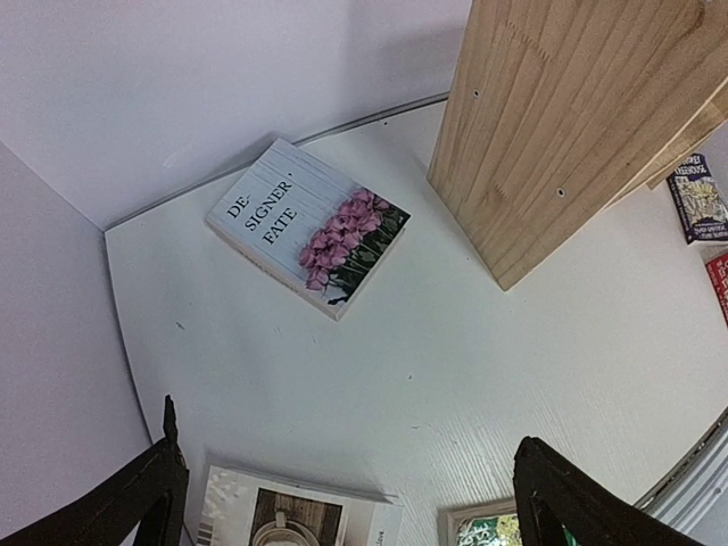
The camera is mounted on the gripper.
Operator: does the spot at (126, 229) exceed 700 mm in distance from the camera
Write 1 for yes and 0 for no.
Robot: 0
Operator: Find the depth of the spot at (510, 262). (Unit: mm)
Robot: That's 441 mm.
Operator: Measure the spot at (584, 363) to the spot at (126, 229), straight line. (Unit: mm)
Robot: It's about 693 mm.
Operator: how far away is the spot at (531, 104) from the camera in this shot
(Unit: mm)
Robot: 282 mm from the camera.
